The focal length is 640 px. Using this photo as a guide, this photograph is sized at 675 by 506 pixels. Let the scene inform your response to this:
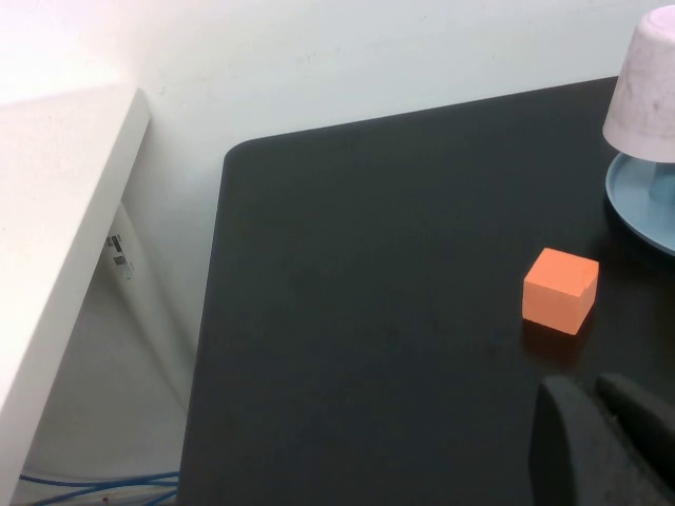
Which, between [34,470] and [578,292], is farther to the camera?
[34,470]

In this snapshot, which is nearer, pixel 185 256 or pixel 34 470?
pixel 185 256

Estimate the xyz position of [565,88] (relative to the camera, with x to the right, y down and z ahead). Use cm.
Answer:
(25.2, -19.2, 72.1)

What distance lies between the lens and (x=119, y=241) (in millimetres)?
747

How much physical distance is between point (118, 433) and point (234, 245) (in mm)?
722

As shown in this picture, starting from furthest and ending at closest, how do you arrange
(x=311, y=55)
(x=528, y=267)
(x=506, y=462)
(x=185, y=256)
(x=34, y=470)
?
(x=34, y=470), (x=185, y=256), (x=311, y=55), (x=528, y=267), (x=506, y=462)

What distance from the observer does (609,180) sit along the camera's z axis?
565 millimetres

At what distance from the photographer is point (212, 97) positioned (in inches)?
28.44

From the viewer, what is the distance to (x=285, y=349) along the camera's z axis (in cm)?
48.0

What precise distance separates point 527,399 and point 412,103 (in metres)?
0.423

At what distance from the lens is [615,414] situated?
9.9 centimetres

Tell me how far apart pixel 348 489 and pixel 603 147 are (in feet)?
1.385

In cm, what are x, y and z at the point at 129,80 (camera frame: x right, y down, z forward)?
(-23.0, -19.6, 70.4)

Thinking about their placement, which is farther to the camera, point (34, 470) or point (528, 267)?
point (34, 470)

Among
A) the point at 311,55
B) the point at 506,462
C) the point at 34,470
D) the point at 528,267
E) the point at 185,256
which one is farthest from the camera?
the point at 34,470

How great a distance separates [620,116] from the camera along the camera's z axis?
0.488m

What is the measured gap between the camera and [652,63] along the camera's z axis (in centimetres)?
43.7

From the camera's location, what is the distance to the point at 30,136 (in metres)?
0.642

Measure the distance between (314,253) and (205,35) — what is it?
28.2 cm

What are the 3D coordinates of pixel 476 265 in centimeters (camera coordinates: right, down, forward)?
(11.0, 0.4, 52.0)

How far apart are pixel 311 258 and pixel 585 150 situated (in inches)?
11.39

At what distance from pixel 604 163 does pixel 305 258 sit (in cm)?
29.3

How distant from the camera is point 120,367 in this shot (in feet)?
3.369
